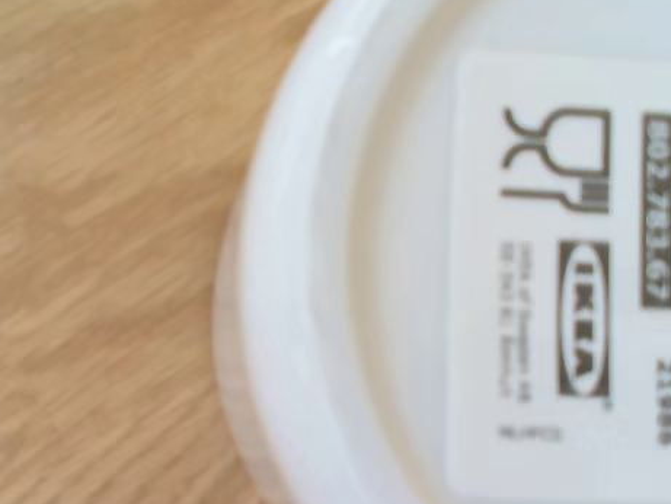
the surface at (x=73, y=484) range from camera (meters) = 0.144
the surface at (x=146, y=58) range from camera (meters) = 0.165
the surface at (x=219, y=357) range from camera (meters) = 0.153
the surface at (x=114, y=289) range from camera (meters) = 0.153
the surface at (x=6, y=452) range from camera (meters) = 0.143
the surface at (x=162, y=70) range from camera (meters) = 0.165
